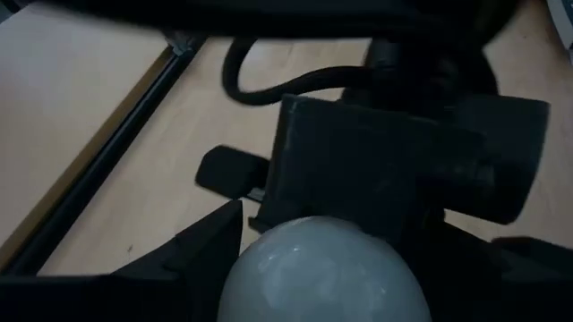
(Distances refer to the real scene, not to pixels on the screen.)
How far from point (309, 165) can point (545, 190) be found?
220mm

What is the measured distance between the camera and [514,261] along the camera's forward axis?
0.062 metres

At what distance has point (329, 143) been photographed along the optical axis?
81mm

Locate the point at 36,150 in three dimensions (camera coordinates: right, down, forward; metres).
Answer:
(-0.302, -0.015, 0.343)

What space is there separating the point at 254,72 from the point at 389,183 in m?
0.306

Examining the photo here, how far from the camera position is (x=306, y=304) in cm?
6.4

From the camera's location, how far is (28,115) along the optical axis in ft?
1.290

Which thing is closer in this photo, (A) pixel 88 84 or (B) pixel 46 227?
(B) pixel 46 227

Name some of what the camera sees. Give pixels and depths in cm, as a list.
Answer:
- globe [322,277]: 6.6 cm

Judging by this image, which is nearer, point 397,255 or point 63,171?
point 397,255

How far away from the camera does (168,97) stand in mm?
359

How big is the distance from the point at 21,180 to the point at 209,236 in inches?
14.44

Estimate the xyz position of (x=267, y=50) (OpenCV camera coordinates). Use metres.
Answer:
(-0.028, -0.145, 0.372)

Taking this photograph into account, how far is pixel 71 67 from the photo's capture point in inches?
17.49

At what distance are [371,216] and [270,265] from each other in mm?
29

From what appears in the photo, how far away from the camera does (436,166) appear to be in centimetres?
7.3

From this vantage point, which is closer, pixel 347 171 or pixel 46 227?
pixel 347 171

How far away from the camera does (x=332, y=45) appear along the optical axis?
35.3 centimetres
